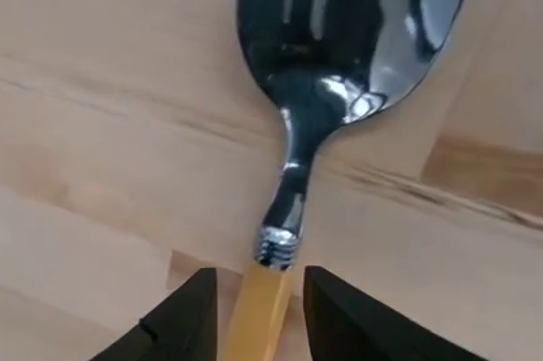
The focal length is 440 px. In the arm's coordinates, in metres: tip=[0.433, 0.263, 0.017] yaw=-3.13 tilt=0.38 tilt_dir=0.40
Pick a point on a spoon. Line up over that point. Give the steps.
Spoon: pixel (286, 222)
Where the gripper would land: (278, 257)
Error right in the picture ≈ 0.002 m
Error up in the picture ≈ 0.011 m
Picture right, in the arm's axes = (cos(yaw), sin(yaw)) = (cos(-3.13), sin(-3.13)) = (-1.000, -0.012)
Picture up, in the arm's axes = (-sin(yaw), cos(yaw)) = (0.012, -1.000)
Move = error right × picture right + error up × picture up = 0.002 × (-1.000, -0.012) + 0.011 × (0.012, -1.000) = (-0.002, -0.011) m
New position = tip + move = (0.433, 0.263) + (-0.002, -0.011) = (0.431, 0.252) m
Distance to move = √((-0.002)² + (-0.011)²) = 0.011 m
Lined up before the move (within 0.02 m)? 0.011 < 0.02, so yes
